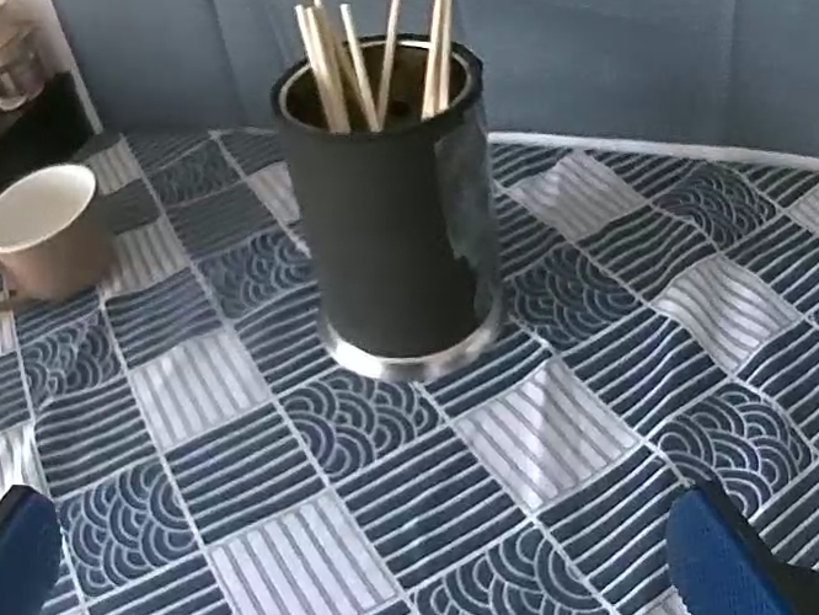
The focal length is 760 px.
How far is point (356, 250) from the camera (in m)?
0.386
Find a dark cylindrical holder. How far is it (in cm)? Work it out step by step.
Location: (400, 230)
Opposite edges: (303, 231), (491, 190)
Apparent span = √((491 − 303)² + (231 − 190)²) = 192 px
Physical span ≈ 10.0 cm
Depth = focal length × physical span ÷ apparent span = 760 × 10.0 ÷ 192 = 39.6 cm
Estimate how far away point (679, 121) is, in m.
0.523
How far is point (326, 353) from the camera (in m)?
0.463
